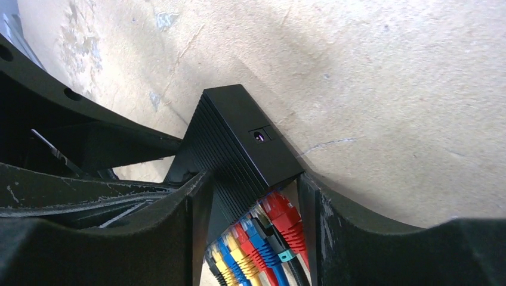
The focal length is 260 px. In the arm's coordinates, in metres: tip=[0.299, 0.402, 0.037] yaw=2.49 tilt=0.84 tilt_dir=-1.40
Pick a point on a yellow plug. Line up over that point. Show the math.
Yellow plug: pixel (225, 272)
Spot straight below the gripper: (254, 192)
Gap right in the picture ≈ -0.030 m
Gap up in the picture ≈ -0.076 m
Picture right, in the arm's axes = (cos(yaw), sin(yaw)) = (cos(2.49), sin(2.49)) = (-0.795, 0.606)
Picture up, in the arm's axes = (-sin(yaw), cos(yaw)) = (-0.606, -0.795)
Move = gap right × picture right + gap up × picture up = -0.030 × (-0.795, 0.606) + (-0.076) × (-0.606, -0.795) = (0.070, 0.042) m
New position = tip + move = (0.299, 0.402) + (0.070, 0.042) = (0.369, 0.444) m
Distance to move = √(0.070² + 0.042²) = 0.082 m
Lined up to begin with (within 0.02 m)? 0.082 ≥ 0.02, so no
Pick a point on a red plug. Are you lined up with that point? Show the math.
Red plug: pixel (281, 213)
Spot straight below the gripper: (254, 192)
Gap right in the picture ≈ 0.019 m
Gap up in the picture ≈ -0.005 m
Picture right, in the arm's axes = (cos(yaw), sin(yaw)) = (cos(2.49), sin(2.49)) = (-0.795, 0.606)
Picture up, in the arm's axes = (-sin(yaw), cos(yaw)) = (-0.606, -0.795)
Move = gap right × picture right + gap up × picture up = 0.019 × (-0.795, 0.606) + (-0.005) × (-0.606, -0.795) = (-0.012, 0.015) m
New position = tip + move = (0.299, 0.402) + (-0.012, 0.015) = (0.287, 0.417) m
Distance to move = √((-0.012)² + 0.015²) = 0.019 m
Lined up (within 0.02 m)? 0.019 < 0.02, so yes
